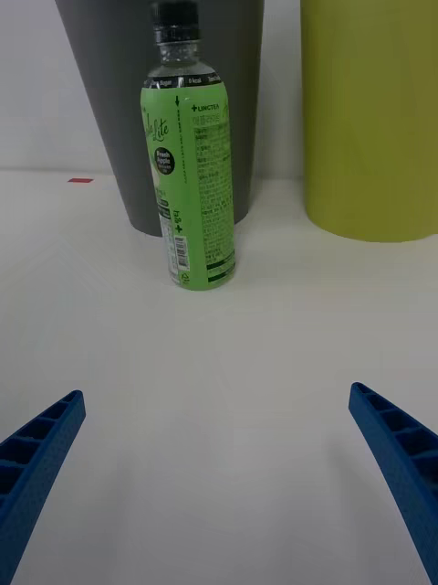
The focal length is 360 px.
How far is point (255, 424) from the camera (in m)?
0.213
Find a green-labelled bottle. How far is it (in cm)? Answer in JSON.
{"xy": [191, 174], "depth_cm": 25.8}
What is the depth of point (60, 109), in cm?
58.5
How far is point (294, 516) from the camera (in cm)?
17.2
